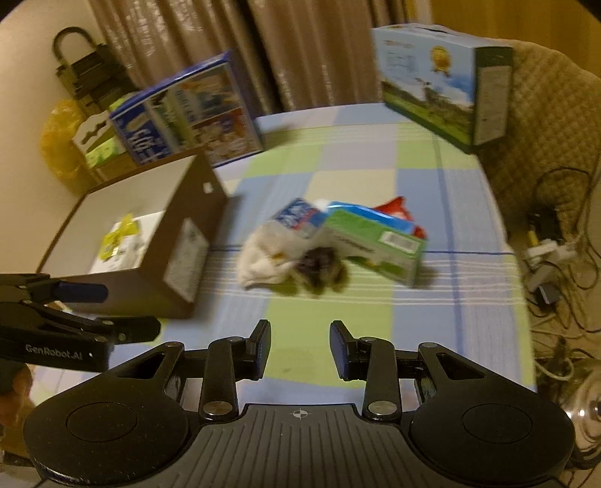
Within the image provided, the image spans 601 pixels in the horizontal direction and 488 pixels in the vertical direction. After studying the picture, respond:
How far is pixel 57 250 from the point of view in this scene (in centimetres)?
41.7

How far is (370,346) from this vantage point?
0.094m

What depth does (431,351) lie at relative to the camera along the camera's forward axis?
0.080 metres

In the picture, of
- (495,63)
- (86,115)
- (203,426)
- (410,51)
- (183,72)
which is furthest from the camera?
(86,115)

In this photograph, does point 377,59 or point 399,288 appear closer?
point 399,288

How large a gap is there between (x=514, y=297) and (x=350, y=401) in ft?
0.732

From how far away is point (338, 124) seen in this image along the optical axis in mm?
579

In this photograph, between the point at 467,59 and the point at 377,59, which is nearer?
the point at 467,59

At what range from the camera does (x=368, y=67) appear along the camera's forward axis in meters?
1.195

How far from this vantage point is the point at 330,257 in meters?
0.331

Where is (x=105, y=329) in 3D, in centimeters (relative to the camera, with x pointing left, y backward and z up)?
(11.7, -13.7, -4.2)

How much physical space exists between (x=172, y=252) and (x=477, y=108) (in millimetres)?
515

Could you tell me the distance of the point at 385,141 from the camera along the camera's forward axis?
496mm

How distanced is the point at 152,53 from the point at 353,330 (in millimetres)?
2058

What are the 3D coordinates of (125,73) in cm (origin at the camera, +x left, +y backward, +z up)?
(131.2, -145.9, 139.8)

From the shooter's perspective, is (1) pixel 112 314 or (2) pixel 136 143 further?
(2) pixel 136 143

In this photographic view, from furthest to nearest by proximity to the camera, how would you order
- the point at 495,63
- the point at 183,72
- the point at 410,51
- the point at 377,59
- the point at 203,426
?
the point at 377,59 > the point at 183,72 > the point at 410,51 > the point at 495,63 > the point at 203,426

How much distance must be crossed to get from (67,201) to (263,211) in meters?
1.776

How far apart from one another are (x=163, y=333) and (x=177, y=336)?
0.028 metres

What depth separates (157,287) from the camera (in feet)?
0.991

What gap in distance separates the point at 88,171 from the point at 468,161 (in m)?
1.833

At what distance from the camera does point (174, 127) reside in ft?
1.614

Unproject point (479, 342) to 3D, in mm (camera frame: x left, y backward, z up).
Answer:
(-190, -245, -88)
